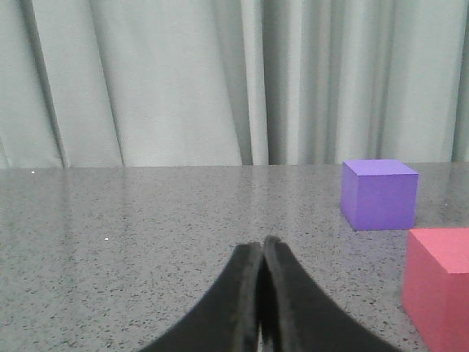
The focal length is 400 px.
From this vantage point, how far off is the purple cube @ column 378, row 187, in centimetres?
Maybe 39.8 centimetres.
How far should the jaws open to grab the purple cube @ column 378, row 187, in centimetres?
It measures about 7.9 centimetres.
